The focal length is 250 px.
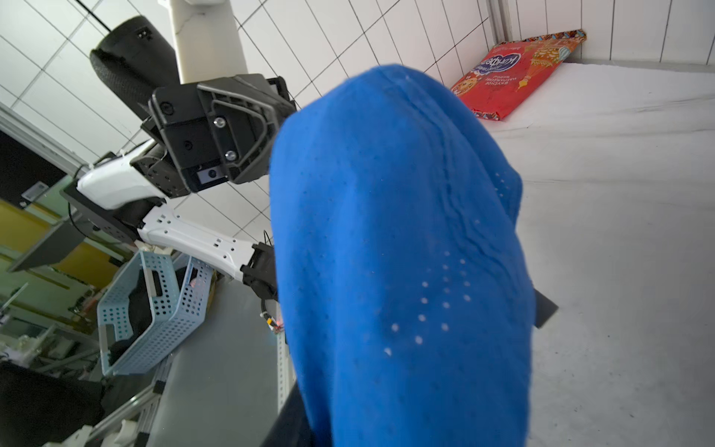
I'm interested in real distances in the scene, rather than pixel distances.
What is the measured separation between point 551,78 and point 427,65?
286 mm

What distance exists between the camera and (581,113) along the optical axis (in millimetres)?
437

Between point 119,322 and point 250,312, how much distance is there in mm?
474

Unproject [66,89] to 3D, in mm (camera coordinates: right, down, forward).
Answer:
(-587, -261, 522)

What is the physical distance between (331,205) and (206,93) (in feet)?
0.455

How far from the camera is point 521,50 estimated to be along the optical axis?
57.7cm

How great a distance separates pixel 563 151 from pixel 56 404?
277.8 cm

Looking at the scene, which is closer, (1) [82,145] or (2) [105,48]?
(2) [105,48]

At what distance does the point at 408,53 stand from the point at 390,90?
2.328 feet

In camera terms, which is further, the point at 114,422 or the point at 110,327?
the point at 110,327

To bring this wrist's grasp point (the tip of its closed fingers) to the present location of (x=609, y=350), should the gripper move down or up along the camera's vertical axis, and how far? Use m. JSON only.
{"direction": "down", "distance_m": 0.069}

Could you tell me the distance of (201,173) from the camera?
0.176 metres

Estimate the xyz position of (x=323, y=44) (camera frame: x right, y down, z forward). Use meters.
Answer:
(-0.056, -0.398, 0.598)

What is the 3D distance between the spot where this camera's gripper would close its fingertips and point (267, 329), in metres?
0.548

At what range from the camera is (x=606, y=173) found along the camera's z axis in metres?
0.356

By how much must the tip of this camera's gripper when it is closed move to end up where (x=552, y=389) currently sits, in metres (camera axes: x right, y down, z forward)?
(0.214, 0.110, 0.165)

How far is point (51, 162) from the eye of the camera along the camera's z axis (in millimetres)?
567

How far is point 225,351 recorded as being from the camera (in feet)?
2.038

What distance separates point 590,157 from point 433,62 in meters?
0.451

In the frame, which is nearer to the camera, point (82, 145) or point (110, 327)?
point (82, 145)

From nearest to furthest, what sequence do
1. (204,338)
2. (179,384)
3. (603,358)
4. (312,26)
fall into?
(603,358) → (312,26) → (179,384) → (204,338)

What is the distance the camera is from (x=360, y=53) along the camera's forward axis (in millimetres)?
626

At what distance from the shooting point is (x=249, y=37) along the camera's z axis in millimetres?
556

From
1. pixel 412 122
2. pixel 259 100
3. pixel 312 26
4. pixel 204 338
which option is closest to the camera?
pixel 412 122

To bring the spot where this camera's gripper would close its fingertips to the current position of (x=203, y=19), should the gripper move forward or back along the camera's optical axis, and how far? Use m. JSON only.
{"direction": "forward", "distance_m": 0.087}

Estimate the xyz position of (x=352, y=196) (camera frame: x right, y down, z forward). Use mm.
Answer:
(1, -6, 62)

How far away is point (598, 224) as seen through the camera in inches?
12.77
